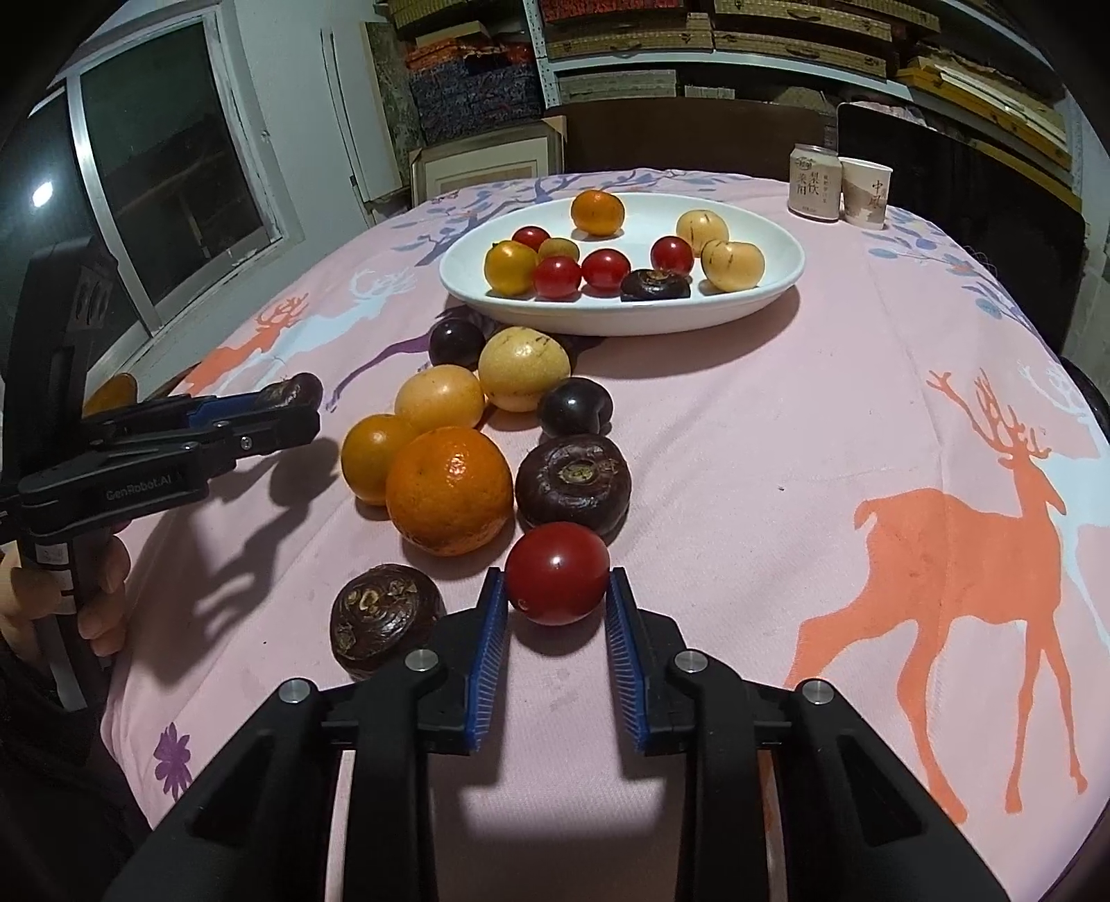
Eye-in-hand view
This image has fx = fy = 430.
Set the gripper width for the glossy red cherry tomato near [557, 573]: how wide is it, in centimetres? No need to be exact. -> 3 cm
i need the depth for the pink deer-print desk near [833, 417]
In centimetres, please. No need to be exact. -> 17 cm
Tell me how far it is between the glossy red cherry tomato near [557, 573] and the pink deer-print desk near [833, 417]. In centimetres, please. No need to be exact. -> 15 cm
